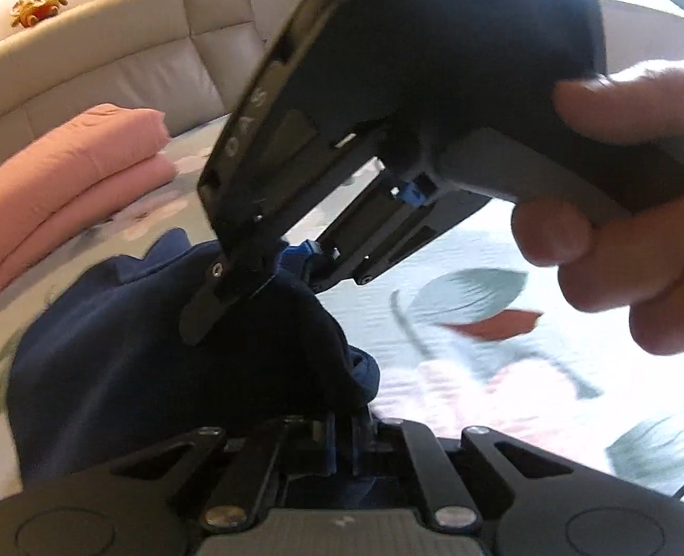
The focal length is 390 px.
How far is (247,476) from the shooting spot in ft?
0.222

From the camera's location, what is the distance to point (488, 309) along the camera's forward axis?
0.331 m

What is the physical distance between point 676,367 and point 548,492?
11.51 inches

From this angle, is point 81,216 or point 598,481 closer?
point 598,481

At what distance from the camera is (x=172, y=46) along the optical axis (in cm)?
116.6

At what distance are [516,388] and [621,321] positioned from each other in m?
0.130

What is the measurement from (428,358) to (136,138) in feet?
2.512

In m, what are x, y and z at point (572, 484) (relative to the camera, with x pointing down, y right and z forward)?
(0.040, 0.046, 0.060)

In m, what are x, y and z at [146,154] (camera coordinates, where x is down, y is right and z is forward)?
(-0.281, -0.431, 0.766)

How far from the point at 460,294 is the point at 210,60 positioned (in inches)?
55.23

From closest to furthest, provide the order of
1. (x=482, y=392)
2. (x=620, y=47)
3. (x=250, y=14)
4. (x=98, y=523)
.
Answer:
(x=98, y=523) → (x=482, y=392) → (x=620, y=47) → (x=250, y=14)

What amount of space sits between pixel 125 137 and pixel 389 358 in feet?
2.447

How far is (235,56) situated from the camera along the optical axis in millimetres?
1341

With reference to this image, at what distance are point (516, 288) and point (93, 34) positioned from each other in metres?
1.449

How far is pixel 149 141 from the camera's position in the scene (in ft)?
2.479

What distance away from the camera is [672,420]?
0.196 meters

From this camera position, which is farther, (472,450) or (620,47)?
(620,47)

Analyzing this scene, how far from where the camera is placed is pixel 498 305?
0.331 meters

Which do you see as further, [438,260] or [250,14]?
[250,14]

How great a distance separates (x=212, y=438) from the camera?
0.084m

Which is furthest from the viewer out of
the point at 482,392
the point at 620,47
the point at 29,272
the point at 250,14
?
the point at 250,14

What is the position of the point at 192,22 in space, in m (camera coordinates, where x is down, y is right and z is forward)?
(-0.986, -0.568, 1.190)

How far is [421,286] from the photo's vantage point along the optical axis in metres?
0.374
